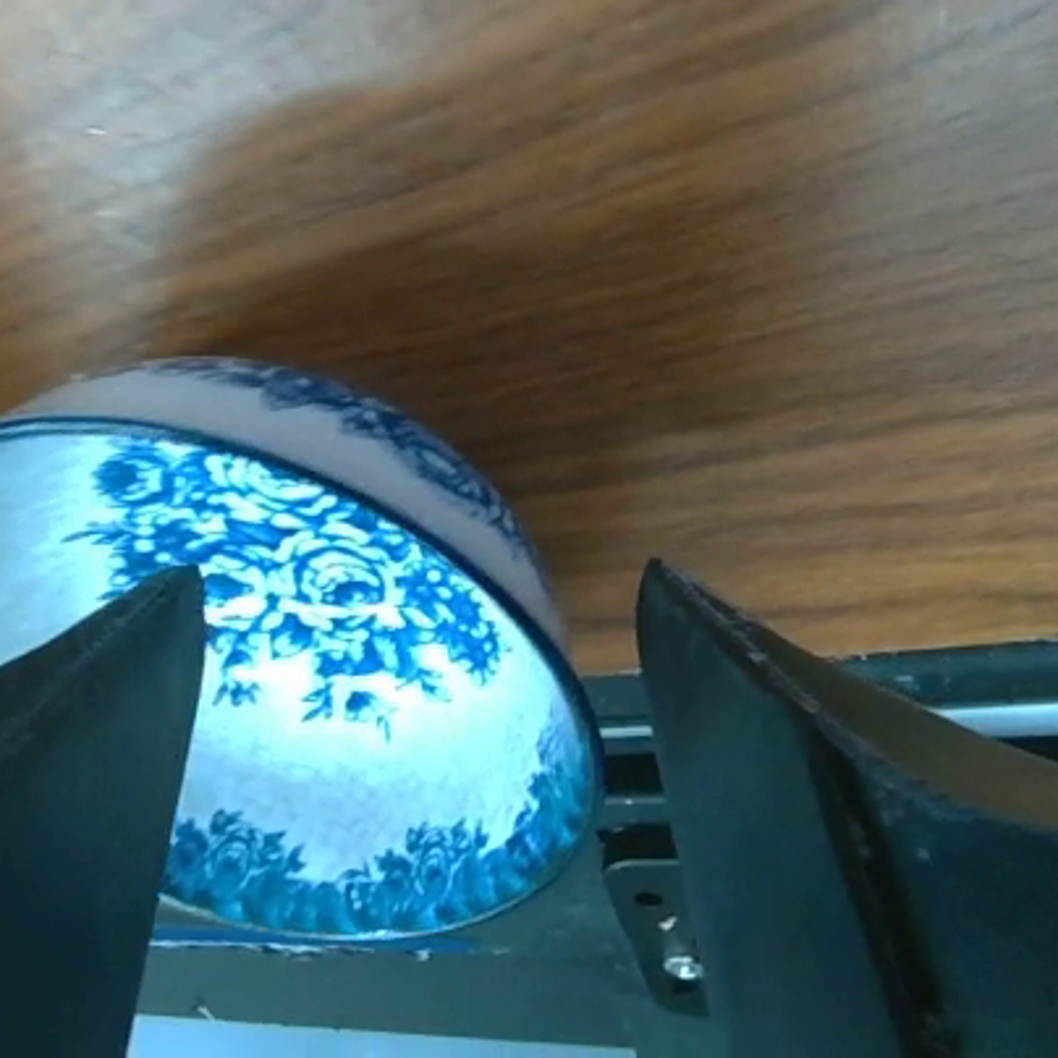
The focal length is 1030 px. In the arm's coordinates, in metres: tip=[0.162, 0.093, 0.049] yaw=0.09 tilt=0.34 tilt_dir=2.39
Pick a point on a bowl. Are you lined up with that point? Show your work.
Bowl: at (391, 776)
Spot straight below the gripper: (472, 415)
Gap right in the picture ≈ -0.008 m
Gap up in the picture ≈ -0.066 m
Picture right, in the arm's axes = (cos(yaw), sin(yaw)) = (cos(0.09), sin(0.09)) = (0.996, 0.090)
Picture up, in the arm's axes = (-sin(yaw), cos(yaw)) = (-0.090, 0.996)
Move = gap right · picture right + gap up · picture up = -0.008 · (0.996, 0.090) + (-0.066) · (-0.090, 0.996) = (-0.002, -0.066) m
Goal = tip + move = (0.162, 0.093) + (-0.002, -0.066) = (0.160, 0.027) m
Length of the move = √((-0.002)² + (-0.066)²) = 0.066 m
Lined up (within 0.02 m)? 0.066 ≥ 0.02, so no
